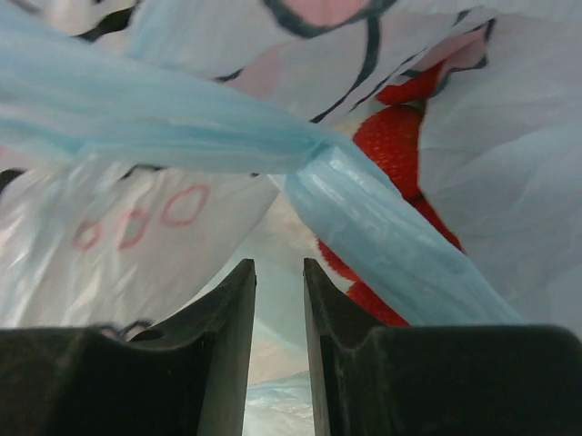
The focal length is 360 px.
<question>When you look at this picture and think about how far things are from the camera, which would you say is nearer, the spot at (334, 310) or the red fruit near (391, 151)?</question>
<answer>the spot at (334, 310)</answer>
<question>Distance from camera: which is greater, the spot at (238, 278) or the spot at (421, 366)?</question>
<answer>the spot at (238, 278)</answer>
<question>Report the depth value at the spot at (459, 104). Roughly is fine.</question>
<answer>approx. 14 cm</answer>
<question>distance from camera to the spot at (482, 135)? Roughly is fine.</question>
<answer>approx. 14 cm</answer>
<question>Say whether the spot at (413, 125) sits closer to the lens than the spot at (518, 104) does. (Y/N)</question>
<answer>N</answer>
